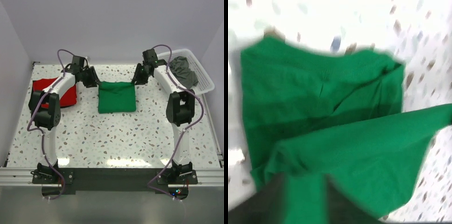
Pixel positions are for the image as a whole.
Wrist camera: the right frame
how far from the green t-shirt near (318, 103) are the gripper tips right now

0.095 m, roughly.

